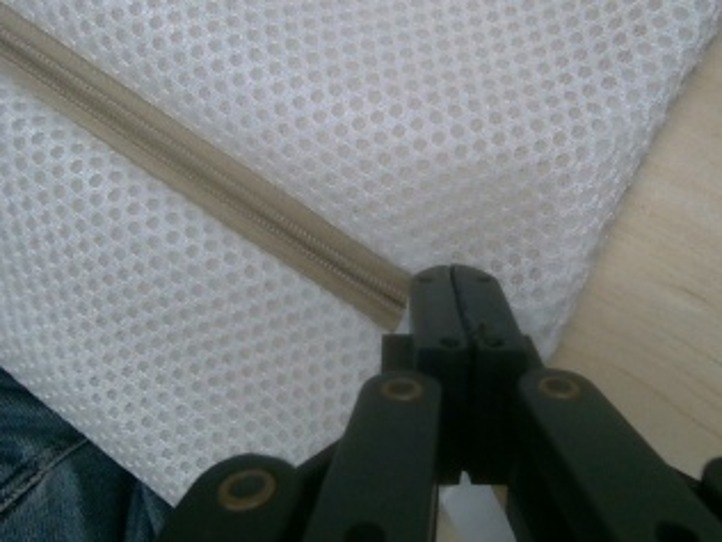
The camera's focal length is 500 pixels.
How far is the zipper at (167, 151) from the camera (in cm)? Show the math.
Physical size ≈ 1.5 cm
Endpoints: (152, 174), (183, 127)
Size in pixels = √((183 − 152)² + (174 − 127)²) = 56 px
Distance = focal length × physical size / size in pixels = 500 × 1.5 / 56 = 13.4 cm
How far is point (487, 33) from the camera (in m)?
0.115
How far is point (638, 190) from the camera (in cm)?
10.7
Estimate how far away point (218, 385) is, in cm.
10.2
